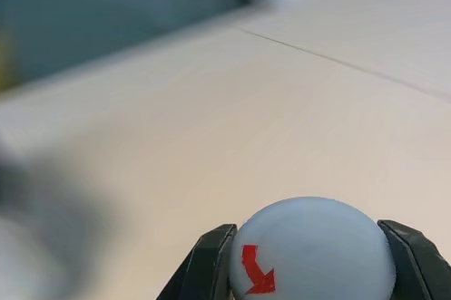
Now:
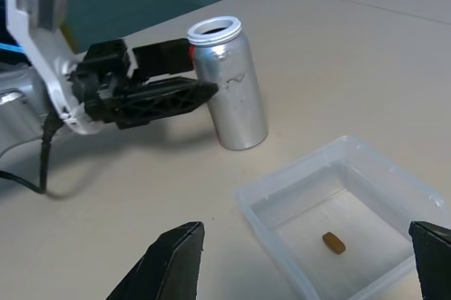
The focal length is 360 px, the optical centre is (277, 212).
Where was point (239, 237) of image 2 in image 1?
out of view
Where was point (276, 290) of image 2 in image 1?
out of view
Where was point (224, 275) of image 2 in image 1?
out of view
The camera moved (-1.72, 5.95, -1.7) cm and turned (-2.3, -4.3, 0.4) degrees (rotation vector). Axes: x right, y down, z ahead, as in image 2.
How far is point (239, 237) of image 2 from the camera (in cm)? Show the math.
Match in image 1: out of view, so can't triangulate
Estimated depth: about 28.0 cm
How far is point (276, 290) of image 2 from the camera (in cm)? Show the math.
Match in image 1: out of view, so can't triangulate
Estimated depth: about 24.0 cm
